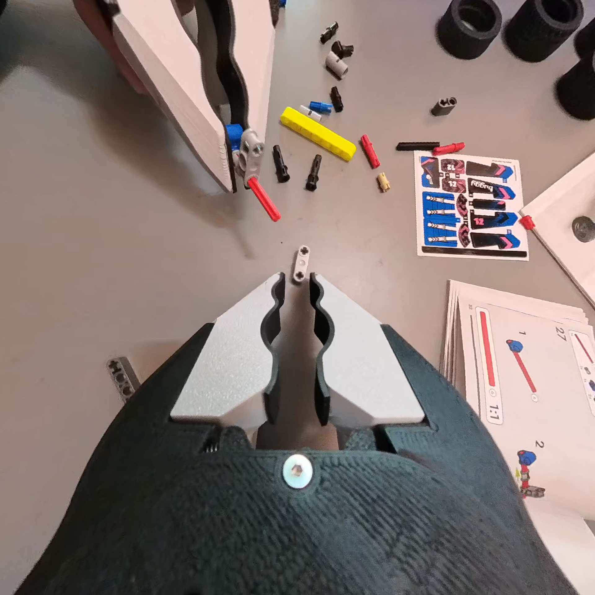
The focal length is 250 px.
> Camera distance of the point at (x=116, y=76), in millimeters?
164 millimeters
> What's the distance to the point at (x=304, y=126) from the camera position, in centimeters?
16.7 centimeters
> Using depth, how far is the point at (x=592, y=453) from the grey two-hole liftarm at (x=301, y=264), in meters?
0.202 meters
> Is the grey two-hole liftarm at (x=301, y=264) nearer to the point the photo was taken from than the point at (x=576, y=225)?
yes
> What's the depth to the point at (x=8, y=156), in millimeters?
150 millimeters
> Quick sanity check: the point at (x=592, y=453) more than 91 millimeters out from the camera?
yes
